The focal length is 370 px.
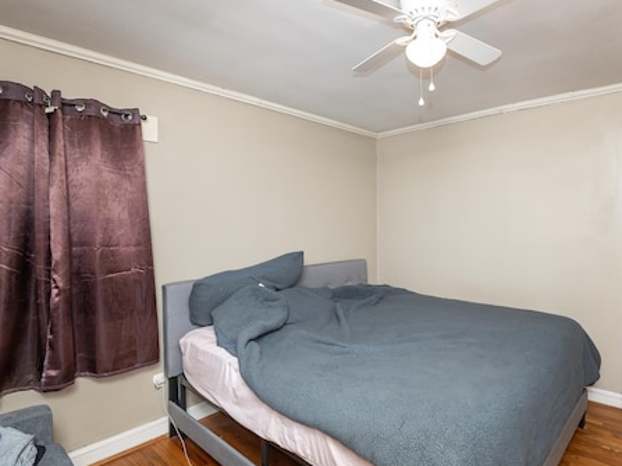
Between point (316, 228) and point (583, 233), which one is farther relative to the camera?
point (316, 228)

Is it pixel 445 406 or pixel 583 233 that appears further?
pixel 583 233

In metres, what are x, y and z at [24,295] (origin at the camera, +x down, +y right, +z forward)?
(0.35, -1.55, 2.27)

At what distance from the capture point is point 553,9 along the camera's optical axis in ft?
5.47

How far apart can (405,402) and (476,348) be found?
2.46 ft

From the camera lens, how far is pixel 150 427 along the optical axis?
8.84ft

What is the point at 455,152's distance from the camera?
3.57m

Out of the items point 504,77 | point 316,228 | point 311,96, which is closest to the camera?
point 504,77

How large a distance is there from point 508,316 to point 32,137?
317 centimetres

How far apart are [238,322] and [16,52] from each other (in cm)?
194

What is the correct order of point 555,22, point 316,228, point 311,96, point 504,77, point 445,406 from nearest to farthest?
point 445,406
point 555,22
point 504,77
point 311,96
point 316,228

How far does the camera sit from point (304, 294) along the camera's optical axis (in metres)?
2.85

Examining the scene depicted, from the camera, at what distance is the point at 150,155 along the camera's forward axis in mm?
2734

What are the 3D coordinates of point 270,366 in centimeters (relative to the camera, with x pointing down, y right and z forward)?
(68, -19, 189)

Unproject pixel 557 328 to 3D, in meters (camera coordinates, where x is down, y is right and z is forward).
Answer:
(0.63, 1.61, 2.16)

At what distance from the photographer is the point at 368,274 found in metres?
4.27

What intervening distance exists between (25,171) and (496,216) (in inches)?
136

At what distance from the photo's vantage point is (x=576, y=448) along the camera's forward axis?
2139mm

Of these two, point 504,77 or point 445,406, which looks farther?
point 504,77

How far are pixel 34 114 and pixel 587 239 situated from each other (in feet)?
12.7

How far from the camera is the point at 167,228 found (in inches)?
111

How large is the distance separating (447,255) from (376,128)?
1632 mm

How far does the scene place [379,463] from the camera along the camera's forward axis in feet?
4.08
